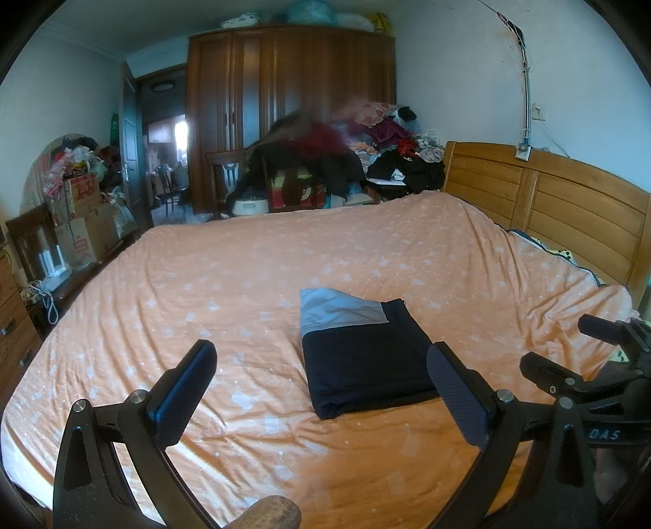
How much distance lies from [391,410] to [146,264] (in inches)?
37.93

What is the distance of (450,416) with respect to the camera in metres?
0.332

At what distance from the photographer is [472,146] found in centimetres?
120.3

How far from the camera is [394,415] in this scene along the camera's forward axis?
345 millimetres

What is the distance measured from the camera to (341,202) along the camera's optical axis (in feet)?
5.236

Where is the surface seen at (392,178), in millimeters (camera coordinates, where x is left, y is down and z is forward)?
(-454, -597, 1541)

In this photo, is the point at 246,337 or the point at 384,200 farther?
the point at 384,200

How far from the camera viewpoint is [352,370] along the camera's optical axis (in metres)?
0.419

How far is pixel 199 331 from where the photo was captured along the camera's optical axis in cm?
52.2

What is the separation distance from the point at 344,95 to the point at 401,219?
1467 millimetres

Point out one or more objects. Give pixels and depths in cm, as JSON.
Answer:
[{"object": "folded garment", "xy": [366, 358], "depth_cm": 44.4}]

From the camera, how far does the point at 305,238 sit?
1.063 m

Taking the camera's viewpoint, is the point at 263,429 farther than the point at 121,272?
No

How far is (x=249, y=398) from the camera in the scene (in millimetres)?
373

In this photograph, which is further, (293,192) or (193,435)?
(293,192)

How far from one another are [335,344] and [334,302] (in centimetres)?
13.6

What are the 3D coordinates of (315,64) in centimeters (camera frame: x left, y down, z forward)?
(6.3, -181.4, 168.0)

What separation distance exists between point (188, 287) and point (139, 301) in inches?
6.64
